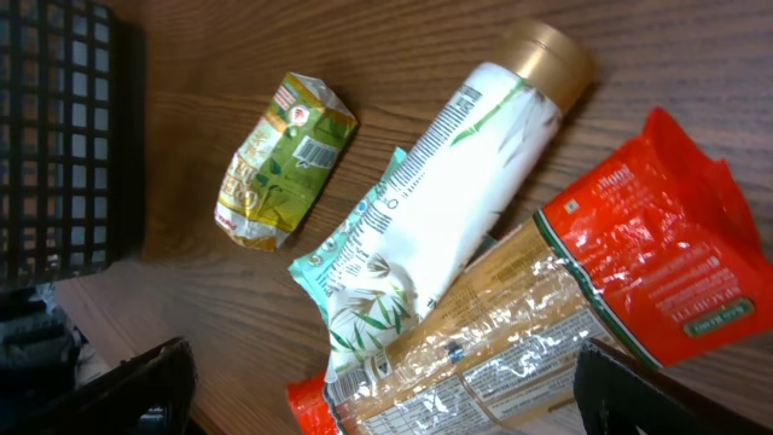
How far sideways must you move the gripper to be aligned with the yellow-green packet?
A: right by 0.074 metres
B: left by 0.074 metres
B
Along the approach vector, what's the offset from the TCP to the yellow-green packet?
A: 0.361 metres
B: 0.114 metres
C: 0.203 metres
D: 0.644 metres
C
